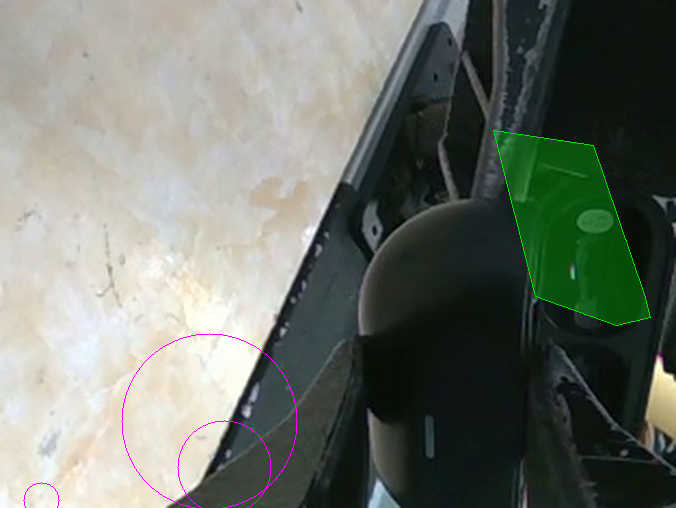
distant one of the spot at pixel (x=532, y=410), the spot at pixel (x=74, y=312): The spot at pixel (x=74, y=312)
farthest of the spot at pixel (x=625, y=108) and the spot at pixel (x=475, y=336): The spot at pixel (x=625, y=108)
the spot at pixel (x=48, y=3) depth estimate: 349 millimetres
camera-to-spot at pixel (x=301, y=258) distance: 480 millimetres
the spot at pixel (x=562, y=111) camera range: 204 millimetres
